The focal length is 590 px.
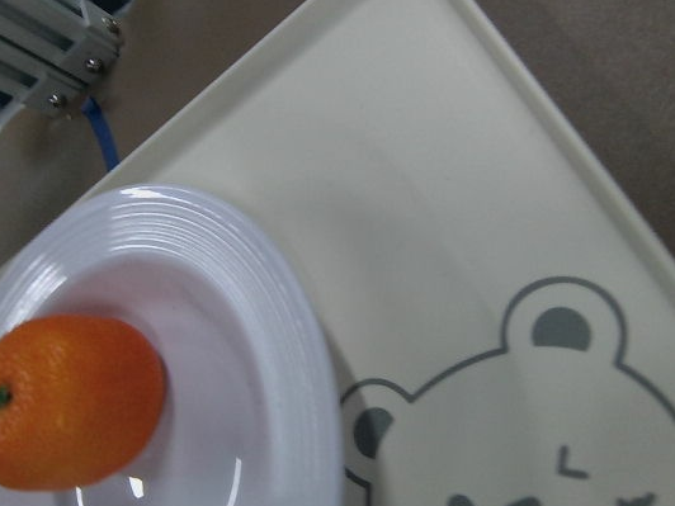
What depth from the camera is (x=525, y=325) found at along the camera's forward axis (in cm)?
18.6

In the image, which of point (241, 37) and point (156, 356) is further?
point (241, 37)

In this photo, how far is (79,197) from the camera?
0.326 meters

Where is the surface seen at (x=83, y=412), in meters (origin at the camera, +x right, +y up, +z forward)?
(-0.093, -0.059, 0.215)

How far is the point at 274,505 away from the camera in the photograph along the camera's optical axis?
19.7cm

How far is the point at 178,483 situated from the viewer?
239 millimetres

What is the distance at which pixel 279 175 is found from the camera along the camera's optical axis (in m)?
0.253

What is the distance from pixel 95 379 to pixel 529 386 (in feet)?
0.508

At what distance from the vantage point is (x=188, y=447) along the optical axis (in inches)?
9.50

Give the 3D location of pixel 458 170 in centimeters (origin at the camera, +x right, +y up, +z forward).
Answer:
(4.3, 3.0, 21.1)

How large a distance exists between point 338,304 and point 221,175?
9.1 centimetres

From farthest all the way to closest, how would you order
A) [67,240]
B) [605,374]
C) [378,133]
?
[67,240], [378,133], [605,374]

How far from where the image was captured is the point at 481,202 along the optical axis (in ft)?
0.667

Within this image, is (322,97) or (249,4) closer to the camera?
(322,97)

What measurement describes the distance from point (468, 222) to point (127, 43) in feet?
0.790

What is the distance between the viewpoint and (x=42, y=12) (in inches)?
12.07

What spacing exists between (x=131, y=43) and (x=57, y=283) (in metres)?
0.149

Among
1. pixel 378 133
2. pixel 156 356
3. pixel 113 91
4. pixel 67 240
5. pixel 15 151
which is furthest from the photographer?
pixel 15 151

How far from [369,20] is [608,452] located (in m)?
0.184

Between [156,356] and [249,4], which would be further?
[249,4]

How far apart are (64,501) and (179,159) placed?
16.9 cm

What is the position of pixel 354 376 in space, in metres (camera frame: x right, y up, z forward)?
(0.006, -0.044, 0.213)

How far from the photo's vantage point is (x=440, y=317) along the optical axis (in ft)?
0.660
